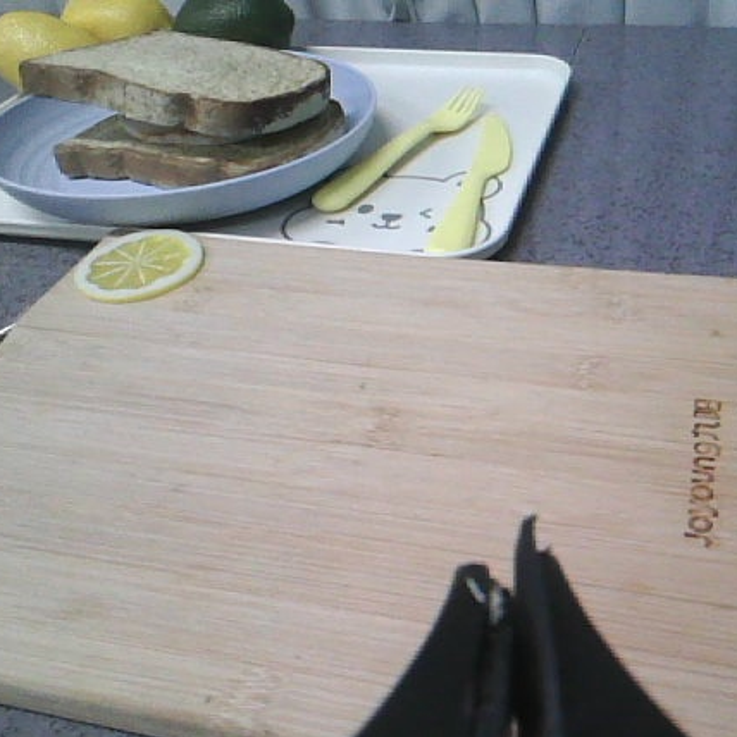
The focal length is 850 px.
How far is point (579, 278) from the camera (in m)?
0.385
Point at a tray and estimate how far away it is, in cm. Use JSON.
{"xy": [524, 86], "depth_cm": 58.5}
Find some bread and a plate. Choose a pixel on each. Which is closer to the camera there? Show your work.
Bread: at (229, 90), depth ≈ 44.6 cm
Plate: at (14, 154), depth ≈ 49.3 cm
Comparison: 44.6 < 49.3
Closer to the camera: bread
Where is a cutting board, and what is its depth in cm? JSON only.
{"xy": [226, 483], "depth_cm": 30.2}
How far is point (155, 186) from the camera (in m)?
0.476
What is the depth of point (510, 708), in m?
0.092
